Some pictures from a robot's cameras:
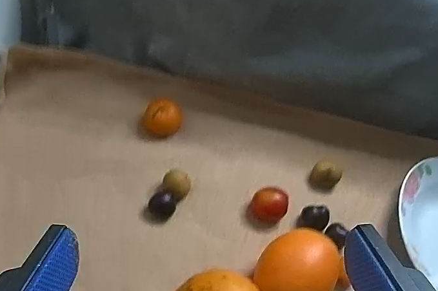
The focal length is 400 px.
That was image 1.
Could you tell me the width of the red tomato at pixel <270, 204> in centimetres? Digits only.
3
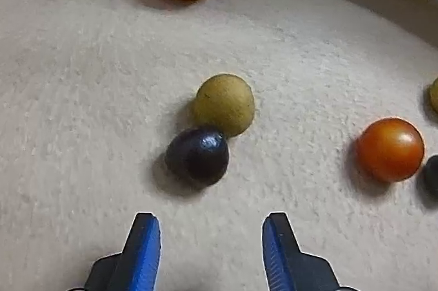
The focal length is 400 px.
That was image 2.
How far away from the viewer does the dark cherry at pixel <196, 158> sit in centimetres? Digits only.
14
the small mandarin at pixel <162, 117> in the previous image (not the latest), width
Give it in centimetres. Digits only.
4
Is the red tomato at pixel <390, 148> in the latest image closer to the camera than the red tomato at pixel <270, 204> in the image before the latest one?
yes
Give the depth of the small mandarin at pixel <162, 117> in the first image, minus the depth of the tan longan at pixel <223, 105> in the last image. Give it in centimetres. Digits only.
22
